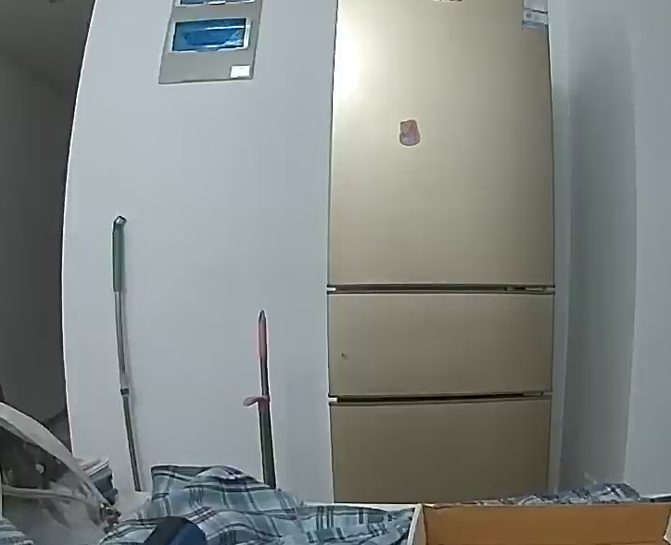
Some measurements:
Estimate the camera's range to the surface at (x=598, y=500). In feet, please. Digits only. 1.8
Estimate the camera's range to the surface at (x=25, y=379). In feet, please. Digits only. 10.5
Which of the surface at (x=174, y=116) and the surface at (x=529, y=348) is the camera farther from? surface at (x=174, y=116)
Could you work out the distance between the surface at (x=537, y=304) and the surface at (x=25, y=379) in feet? Digits only. 10.5
What's the camera depth reading for the surface at (x=631, y=359) in feet? Digits only. 4.4
Identify whichever of the surface at (x=132, y=26) and the surface at (x=537, y=304) lies farther from the camera. surface at (x=132, y=26)
How far apart are the surface at (x=529, y=348) and the surface at (x=631, y=359) in real space, point to point in feet? Digits only. 1.1
Let me check the distance from the surface at (x=174, y=116) to the surface at (x=598, y=500). In feet, please. Digits only. 5.6
